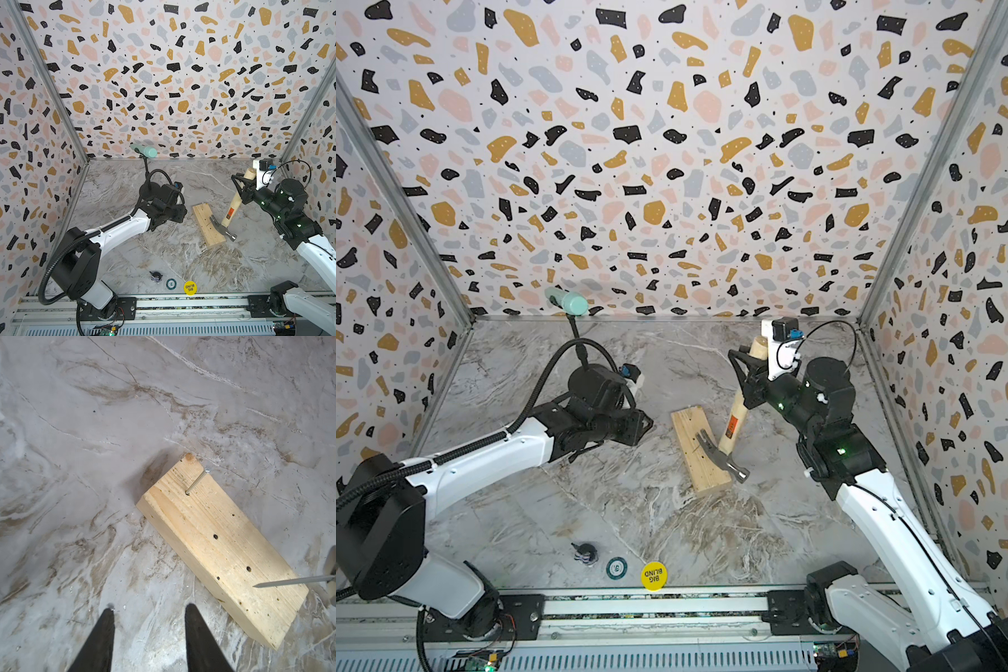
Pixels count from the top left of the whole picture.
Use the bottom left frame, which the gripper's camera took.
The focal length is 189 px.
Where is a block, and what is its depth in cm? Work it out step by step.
Pixel: (226, 557)
Edges: (161, 477), (290, 625)
Size in pixels = sqrt((290 - 161)^2 + (625 - 477)^2) = 196 px
Real size: about 19.7 cm
Distance from the camera = focal length * real size / size in pixels = 189 * 19.7 / 196 = 19.0 cm
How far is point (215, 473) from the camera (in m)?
0.262
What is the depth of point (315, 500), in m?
0.295
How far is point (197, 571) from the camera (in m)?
0.210
